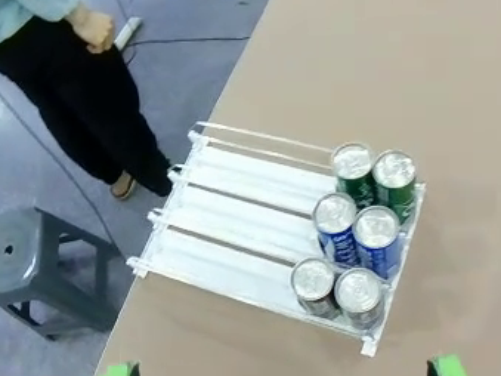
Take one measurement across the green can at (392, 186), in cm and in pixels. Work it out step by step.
Actual span ≈ 4.6 cm
Opposite edges: (376, 186), (414, 186)
Apparent span = 414 - 376 = 38 px
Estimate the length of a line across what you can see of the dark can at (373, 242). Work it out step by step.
Actual span ≈ 4.8 cm
Opposite edges: (356, 244), (399, 241)
Apparent span = √((399 - 356)² + (244 - 241)²) = 43 px
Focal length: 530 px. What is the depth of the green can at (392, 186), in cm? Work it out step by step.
Distance from the camera = focal length × actual span / apparent span = 530 × 4.6 / 38 = 64.2 cm
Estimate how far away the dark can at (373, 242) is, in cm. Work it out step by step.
Distance from the camera = focal length × actual span / apparent span = 530 × 4.8 / 43 = 59.2 cm
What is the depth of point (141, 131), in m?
1.479
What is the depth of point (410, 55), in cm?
86.0
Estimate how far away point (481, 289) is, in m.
0.678
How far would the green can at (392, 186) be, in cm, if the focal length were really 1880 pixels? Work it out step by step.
Distance from the camera = focal length × actual span / apparent span = 1880 × 4.6 / 38 = 227.6 cm
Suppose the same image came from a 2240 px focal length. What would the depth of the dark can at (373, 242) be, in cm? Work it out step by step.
Distance from the camera = focal length × actual span / apparent span = 2240 × 4.8 / 43 = 250.0 cm
